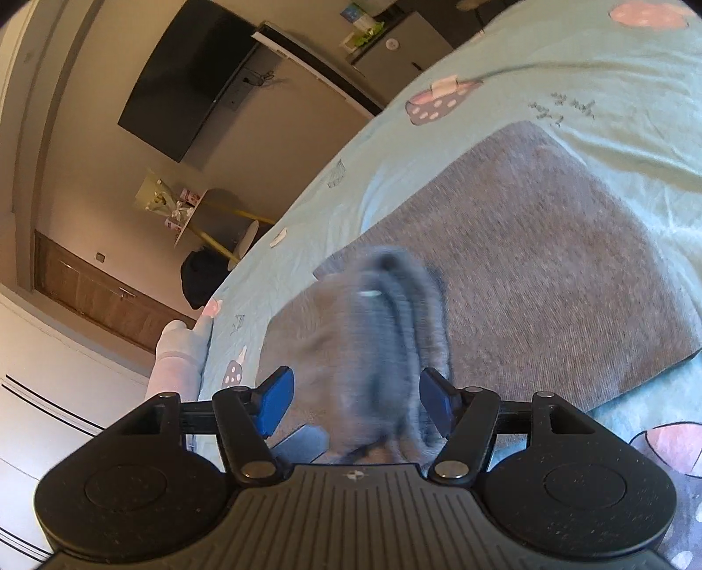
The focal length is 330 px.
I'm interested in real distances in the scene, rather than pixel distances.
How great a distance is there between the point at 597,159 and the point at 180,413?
315 millimetres

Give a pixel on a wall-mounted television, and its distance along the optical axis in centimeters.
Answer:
(189,83), 134.6 centimeters

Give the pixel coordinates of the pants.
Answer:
[391, 342]

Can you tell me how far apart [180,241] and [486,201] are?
235.4 cm

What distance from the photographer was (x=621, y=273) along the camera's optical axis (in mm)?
145

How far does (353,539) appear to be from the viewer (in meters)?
0.041

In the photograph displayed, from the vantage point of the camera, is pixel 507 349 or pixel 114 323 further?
pixel 114 323

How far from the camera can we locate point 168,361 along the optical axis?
72.7cm

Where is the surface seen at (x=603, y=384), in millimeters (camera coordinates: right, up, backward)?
(133, -45, -137)

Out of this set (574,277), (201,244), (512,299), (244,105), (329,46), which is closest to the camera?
(574,277)

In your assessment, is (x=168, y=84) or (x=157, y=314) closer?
(x=168, y=84)

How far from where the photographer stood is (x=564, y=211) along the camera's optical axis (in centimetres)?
19.1

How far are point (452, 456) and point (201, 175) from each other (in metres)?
2.201

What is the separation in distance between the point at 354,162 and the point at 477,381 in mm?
481

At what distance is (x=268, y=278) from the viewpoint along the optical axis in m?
0.651

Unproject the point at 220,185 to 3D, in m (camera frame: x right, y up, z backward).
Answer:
(-0.877, 0.744, -1.903)

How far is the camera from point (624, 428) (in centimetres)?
13.1

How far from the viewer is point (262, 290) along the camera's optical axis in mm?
649

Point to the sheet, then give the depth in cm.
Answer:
(592, 88), 21.8 cm

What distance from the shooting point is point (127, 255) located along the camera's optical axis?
84.79 inches
